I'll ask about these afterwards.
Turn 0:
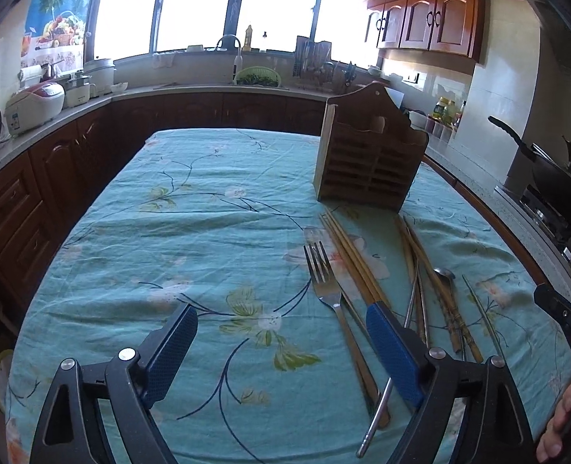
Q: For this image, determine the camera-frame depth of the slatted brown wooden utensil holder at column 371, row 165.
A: 306mm
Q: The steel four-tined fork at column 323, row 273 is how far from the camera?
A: 230mm
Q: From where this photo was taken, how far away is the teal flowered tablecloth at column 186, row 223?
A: 252mm
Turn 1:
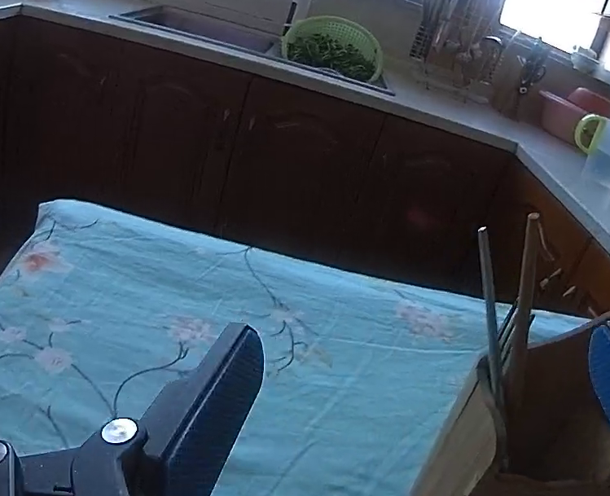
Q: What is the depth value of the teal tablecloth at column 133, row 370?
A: 356mm
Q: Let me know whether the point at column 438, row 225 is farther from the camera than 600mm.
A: yes
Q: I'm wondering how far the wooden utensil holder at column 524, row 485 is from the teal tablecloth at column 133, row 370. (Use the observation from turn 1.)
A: 276mm
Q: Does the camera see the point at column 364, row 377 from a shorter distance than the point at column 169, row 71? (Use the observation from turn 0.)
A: yes
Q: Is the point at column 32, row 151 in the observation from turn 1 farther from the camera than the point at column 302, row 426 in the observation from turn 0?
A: yes
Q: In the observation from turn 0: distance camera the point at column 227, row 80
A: 1467mm
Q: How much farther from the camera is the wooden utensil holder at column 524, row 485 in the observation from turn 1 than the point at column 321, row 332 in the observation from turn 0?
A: 28mm
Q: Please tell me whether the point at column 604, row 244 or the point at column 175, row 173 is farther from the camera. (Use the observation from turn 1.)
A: the point at column 175, row 173
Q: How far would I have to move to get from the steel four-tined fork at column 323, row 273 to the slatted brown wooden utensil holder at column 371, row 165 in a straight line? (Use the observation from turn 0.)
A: 174mm
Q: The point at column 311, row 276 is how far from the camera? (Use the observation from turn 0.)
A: 225mm
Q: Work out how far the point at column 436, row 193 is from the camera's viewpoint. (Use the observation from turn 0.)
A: 459mm
